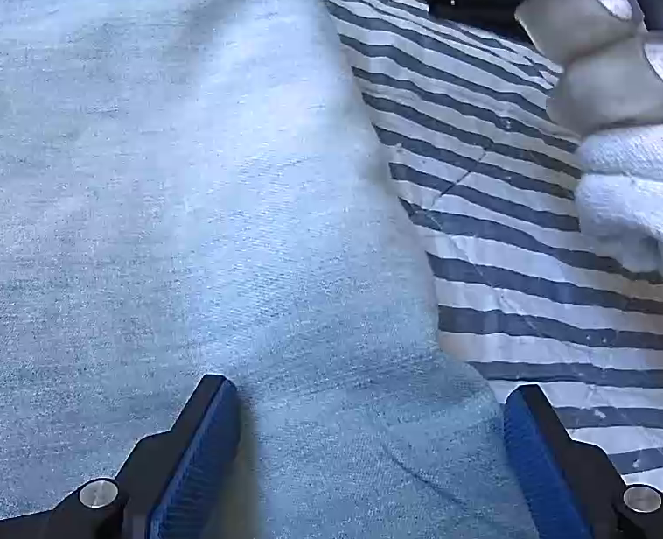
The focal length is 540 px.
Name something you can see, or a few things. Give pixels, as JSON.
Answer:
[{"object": "striped bed", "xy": [547, 211]}, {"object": "light blue pants", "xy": [22, 193]}]

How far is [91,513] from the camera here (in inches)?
2.98

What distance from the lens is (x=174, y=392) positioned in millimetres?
128

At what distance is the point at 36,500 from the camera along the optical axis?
0.340 ft

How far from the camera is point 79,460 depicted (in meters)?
0.112
